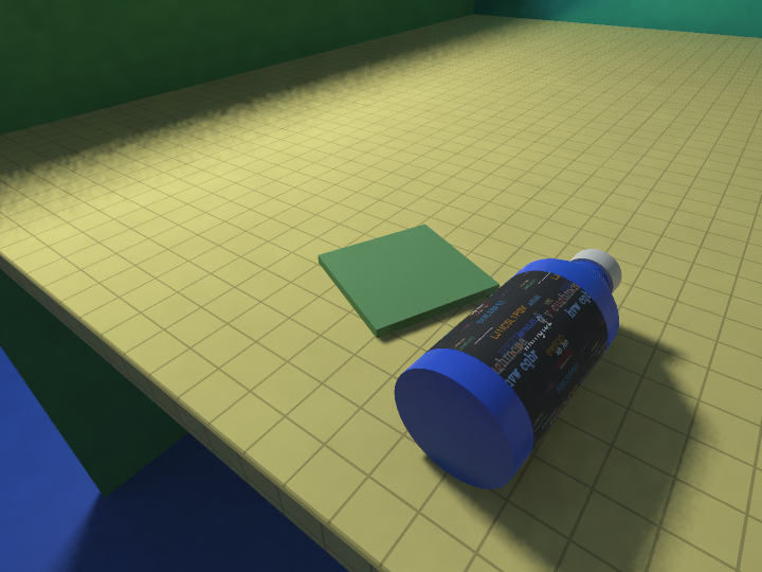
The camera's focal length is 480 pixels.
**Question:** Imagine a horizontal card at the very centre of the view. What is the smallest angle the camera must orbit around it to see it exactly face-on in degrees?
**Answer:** 53

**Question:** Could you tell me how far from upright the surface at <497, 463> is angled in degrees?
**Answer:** 0

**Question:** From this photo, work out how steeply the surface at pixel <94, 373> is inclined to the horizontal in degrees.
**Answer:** 90

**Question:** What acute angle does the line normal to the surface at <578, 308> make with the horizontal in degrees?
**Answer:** 58

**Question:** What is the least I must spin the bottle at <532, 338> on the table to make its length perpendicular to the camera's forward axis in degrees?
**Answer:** 48

